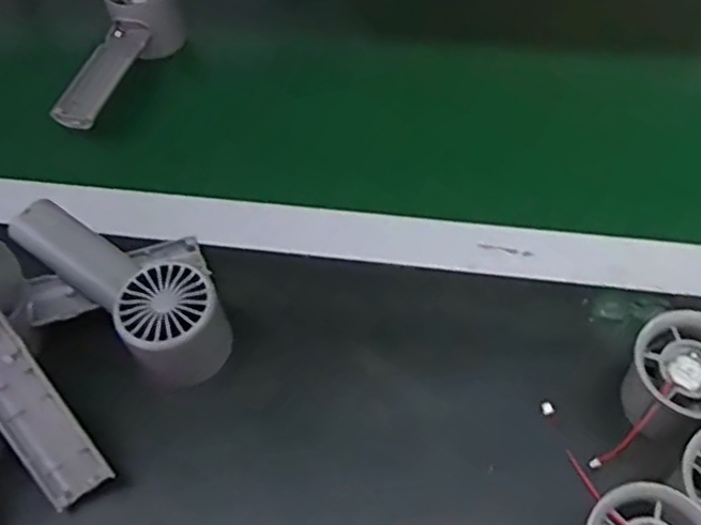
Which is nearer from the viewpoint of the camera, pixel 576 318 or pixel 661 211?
pixel 576 318

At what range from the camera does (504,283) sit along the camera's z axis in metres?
0.44

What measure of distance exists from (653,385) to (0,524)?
34.4 centimetres

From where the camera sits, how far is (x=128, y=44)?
546 millimetres

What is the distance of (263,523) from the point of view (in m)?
0.38

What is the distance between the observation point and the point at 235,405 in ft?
1.32

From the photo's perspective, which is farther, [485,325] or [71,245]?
[71,245]

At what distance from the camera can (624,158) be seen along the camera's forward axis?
71.5 centimetres

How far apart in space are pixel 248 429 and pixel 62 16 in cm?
77.0

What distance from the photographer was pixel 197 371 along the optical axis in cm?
41.2

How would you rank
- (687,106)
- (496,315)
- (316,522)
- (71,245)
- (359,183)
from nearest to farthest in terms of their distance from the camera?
(316,522), (496,315), (71,245), (687,106), (359,183)

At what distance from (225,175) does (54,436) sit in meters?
0.47

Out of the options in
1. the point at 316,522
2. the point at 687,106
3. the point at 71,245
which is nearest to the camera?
the point at 316,522

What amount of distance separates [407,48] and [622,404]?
451 mm

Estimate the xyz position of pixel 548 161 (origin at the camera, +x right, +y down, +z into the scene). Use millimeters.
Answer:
(204, -104, 716)

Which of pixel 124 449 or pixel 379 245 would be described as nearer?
pixel 124 449

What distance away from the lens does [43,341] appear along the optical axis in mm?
418

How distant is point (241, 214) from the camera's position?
0.49m

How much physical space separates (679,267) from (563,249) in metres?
0.07

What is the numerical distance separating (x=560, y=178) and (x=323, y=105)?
0.850 feet

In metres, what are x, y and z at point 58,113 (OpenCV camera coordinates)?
(-0.207, -0.106, 0.509)

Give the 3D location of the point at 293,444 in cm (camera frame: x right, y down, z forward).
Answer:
(-3.0, 9.9, 39.4)

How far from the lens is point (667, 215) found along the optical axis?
0.73 meters
